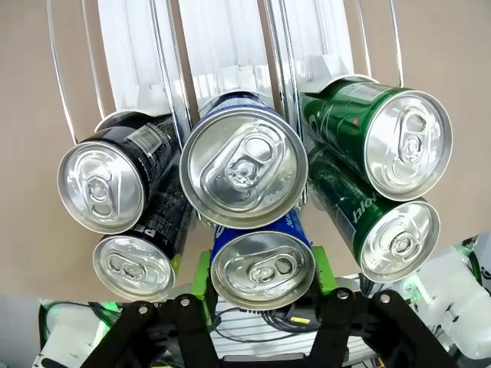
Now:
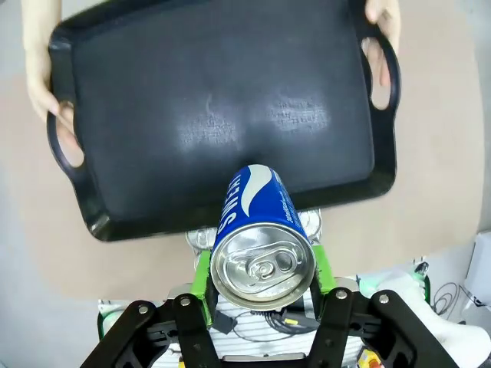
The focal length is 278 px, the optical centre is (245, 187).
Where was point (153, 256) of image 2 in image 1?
[66, 232]
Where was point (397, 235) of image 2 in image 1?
[476, 194]
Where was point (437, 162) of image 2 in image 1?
out of view
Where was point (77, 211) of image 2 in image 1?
out of view
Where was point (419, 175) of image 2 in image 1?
out of view
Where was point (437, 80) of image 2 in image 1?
out of view
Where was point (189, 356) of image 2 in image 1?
on the gripper
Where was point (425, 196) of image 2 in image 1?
out of view
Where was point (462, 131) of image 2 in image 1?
out of view
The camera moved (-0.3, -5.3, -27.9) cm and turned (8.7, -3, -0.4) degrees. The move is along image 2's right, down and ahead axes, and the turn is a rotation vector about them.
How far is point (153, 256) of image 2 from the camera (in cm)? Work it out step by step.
Same point in image 1: (66, 232)
Lens distortion: too large to triangulate
Depth ≈ 56.2 cm
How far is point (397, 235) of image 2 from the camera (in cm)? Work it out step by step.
Same point in image 1: (476, 194)
Lens distortion: too large to triangulate
Depth ≈ 54.2 cm
